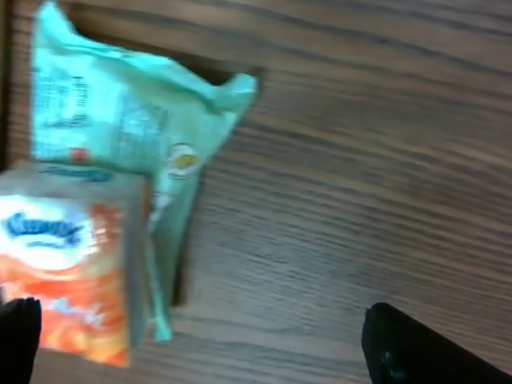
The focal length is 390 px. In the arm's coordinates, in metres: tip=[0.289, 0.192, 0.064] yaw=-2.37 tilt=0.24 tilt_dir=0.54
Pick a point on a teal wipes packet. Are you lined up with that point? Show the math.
Teal wipes packet: at (130, 114)
Where the gripper would land: (244, 200)
Error right in the image ≈ -0.036 m
Error up in the image ≈ 0.039 m
Image right, in the arm's axes = (cos(yaw), sin(yaw)) = (cos(-2.37), sin(-2.37)) = (-0.717, -0.697)
Image up, in the arm's axes = (-sin(yaw), cos(yaw)) = (0.697, -0.717)
Move = error right × image right + error up × image up = -0.036 × (-0.717, -0.697) + 0.039 × (0.697, -0.717) = (0.053, -0.003) m
Target = tip + move = (0.289, 0.192) + (0.053, -0.003) = (0.342, 0.189) m
Length of the move = √(0.053² + (-0.003)²) = 0.053 m
Lined up (within 0.02 m)? 0.053 ≥ 0.02, so no
